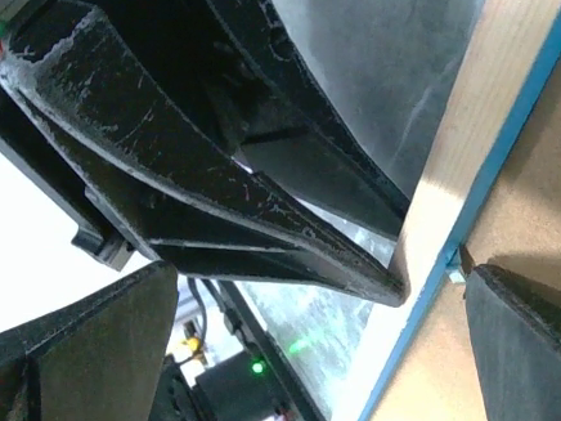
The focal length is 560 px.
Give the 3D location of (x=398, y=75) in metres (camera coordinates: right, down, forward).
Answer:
(0.036, -0.041, 0.166)

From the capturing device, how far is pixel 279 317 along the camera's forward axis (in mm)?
441

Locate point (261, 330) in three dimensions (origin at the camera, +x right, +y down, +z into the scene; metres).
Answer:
(-0.015, 0.107, 0.506)

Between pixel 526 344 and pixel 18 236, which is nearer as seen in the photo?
pixel 526 344

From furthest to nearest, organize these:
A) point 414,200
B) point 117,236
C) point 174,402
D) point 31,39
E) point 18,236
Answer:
point 18,236
point 174,402
point 117,236
point 414,200
point 31,39

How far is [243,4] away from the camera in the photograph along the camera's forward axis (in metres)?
0.146

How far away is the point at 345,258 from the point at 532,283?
0.168ft

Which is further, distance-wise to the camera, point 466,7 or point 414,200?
point 414,200

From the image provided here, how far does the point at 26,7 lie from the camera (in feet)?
0.391

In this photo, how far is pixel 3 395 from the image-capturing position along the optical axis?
0.078 meters

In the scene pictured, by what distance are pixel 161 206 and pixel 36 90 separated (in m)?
0.059

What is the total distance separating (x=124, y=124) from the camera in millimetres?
126

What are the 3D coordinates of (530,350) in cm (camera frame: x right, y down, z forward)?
(4.3, 2.4, 9.1)

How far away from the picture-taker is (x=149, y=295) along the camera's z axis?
13.1cm

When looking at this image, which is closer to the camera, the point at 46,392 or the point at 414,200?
the point at 46,392

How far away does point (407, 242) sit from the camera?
6.37 inches

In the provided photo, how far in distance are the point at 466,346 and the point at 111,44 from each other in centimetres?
13.3

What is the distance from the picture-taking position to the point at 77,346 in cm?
9.8

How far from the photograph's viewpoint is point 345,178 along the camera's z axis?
0.560ft

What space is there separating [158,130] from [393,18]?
75mm

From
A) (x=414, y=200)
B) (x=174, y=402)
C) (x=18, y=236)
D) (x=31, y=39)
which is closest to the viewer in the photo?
(x=31, y=39)

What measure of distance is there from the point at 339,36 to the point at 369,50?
1.8 centimetres
